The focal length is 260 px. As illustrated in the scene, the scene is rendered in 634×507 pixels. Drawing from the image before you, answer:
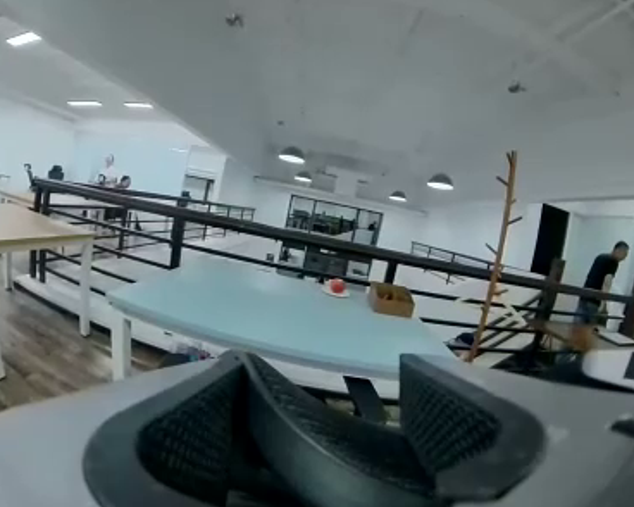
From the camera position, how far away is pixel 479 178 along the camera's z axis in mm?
5407

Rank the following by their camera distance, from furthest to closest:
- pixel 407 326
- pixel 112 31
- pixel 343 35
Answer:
pixel 343 35 > pixel 112 31 > pixel 407 326

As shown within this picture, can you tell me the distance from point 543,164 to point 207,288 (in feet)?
16.895

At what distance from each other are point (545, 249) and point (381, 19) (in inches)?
194.95

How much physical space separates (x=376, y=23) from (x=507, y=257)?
4.933m

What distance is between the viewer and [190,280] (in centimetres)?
108.9

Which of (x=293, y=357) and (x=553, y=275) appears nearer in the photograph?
(x=293, y=357)

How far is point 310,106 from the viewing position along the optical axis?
15.771 feet

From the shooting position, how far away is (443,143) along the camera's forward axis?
5115 millimetres

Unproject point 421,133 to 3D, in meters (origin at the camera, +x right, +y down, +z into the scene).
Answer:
(2.240, -2.538, 4.961)

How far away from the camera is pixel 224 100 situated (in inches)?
159.02

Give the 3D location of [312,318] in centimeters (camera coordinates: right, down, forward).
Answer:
(-1.7, 25.0, 99.1)

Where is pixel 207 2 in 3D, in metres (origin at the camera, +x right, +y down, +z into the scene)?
(-1.408, -3.125, 2.266)

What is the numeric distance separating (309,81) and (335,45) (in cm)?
109.6

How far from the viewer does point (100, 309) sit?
5.799ft

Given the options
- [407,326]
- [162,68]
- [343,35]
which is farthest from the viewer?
[343,35]

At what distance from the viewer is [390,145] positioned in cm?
589.9

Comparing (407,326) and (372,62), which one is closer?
(407,326)

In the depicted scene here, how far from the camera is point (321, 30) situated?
106.81 inches

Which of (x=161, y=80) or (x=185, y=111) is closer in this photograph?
(x=161, y=80)

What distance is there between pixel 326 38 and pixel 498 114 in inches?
124.05

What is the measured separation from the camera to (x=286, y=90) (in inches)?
172.00

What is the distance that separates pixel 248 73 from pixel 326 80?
142.1 cm
